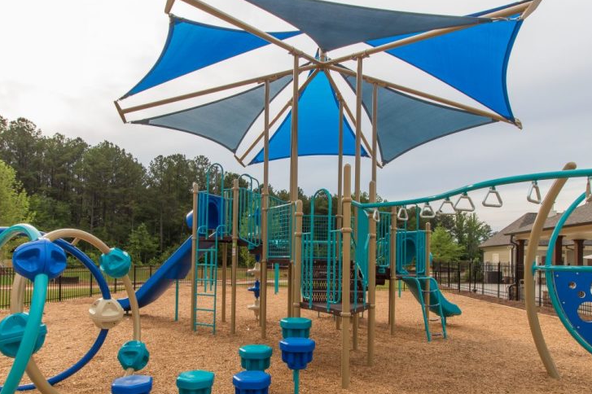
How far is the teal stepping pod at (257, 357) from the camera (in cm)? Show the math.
Opposite edges: (238, 353), (272, 353)
True size ≈ 39.0 cm
Size in the image = 272 - 238 = 34 px
Focal length ≈ 380 px
Distance = focal length * true size / size in the image = 380 * 39.0 / 34 = 435.9 cm
